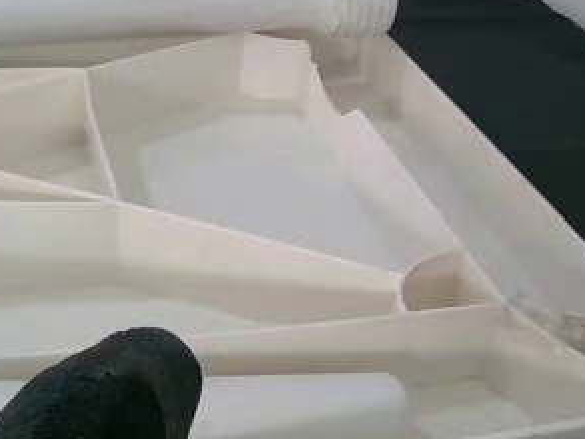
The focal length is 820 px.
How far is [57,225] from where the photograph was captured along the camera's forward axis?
0.910 ft

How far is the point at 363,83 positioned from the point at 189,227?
18.7 cm

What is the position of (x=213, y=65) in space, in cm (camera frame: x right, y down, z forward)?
(-3.8, -7.5, 40.9)

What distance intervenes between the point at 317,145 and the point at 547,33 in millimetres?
319

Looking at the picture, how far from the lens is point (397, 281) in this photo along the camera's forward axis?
266 mm

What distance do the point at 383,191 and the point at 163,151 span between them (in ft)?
0.319

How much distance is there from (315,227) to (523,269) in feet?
0.276

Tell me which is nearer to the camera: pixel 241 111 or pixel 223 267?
pixel 223 267

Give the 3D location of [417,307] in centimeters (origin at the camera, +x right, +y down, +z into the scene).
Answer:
(4.2, 3.0, 27.0)

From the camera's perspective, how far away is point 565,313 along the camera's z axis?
258 millimetres

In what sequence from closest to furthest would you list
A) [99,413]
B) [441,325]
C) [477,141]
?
[99,413] < [441,325] < [477,141]

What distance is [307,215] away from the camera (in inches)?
13.17

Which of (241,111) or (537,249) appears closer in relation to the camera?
(537,249)

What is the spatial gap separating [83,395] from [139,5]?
336mm

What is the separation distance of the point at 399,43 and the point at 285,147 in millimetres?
191

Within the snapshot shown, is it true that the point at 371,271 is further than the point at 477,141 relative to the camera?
No

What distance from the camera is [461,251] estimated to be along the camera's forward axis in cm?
28.2

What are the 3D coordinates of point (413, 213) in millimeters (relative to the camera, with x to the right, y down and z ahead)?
(47, -2, 315)

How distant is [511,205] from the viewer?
320 millimetres

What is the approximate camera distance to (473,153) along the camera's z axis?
34.5cm

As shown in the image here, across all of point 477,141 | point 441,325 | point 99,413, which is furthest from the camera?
point 477,141

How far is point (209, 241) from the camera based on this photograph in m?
0.275

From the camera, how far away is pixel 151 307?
0.275m
